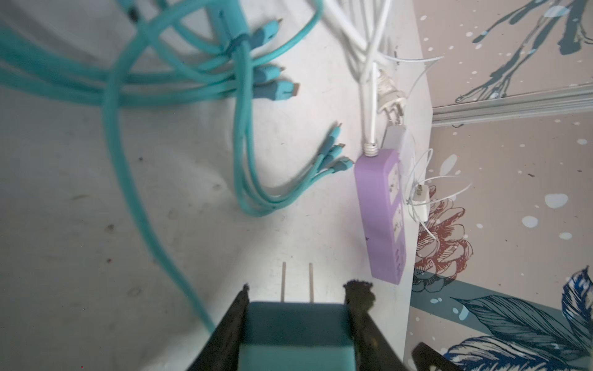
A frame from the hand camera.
Estimate the camera's range to the spot at pixel (x=81, y=253). Report lengths in inches. Reply in plain English.
Answer: The spot at pixel (x=81, y=253) sits about 2.7 inches away.
Estimate the camera's range to the spot at pixel (x=113, y=95). Report lengths in inches. Reply in plain English.
Answer: The spot at pixel (x=113, y=95) sits about 2.7 inches away.
Estimate the camera's range to the spot at pixel (x=439, y=18). Report lengths in inches. Reply in plain English.
Answer: The spot at pixel (x=439, y=18) sits about 16.6 inches away.
Estimate the camera's range to the spot at pixel (x=289, y=86). Report lengths in inches. Reply in plain English.
Answer: The spot at pixel (x=289, y=86) sits about 5.0 inches away.
Estimate the camera's range to the spot at pixel (x=176, y=340). Report lengths in inches. Reply in plain English.
Answer: The spot at pixel (x=176, y=340) sits about 3.6 inches away.
Estimate the camera's range to the spot at pixel (x=244, y=188). Report lengths in inches. Reply in plain English.
Answer: The spot at pixel (x=244, y=188) sits about 4.4 inches away.
What's the distance from my viewpoint to the spot at pixel (x=107, y=22) (inches)? Reply in plain English.
Answer: It's about 2.7 inches away.
